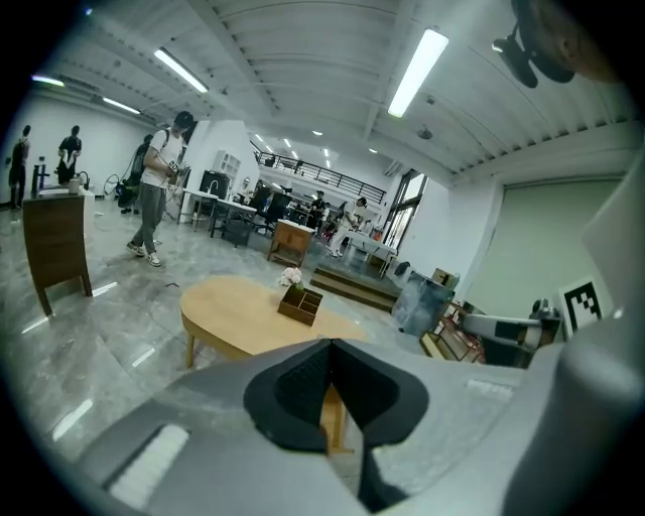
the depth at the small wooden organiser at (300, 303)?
About 29.7 inches.

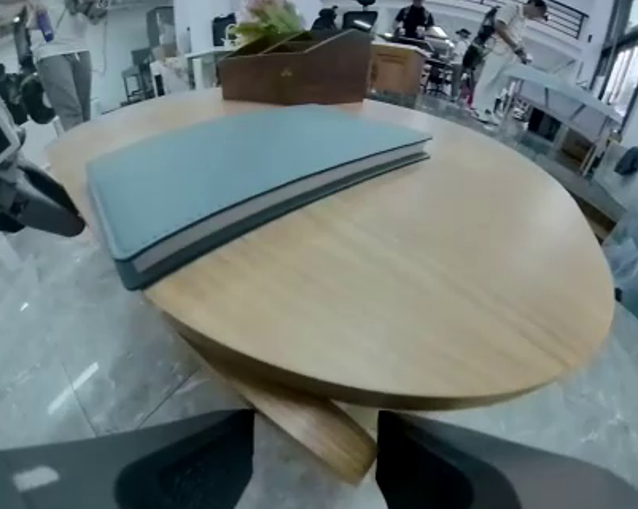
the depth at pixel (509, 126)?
About 89.4 inches.

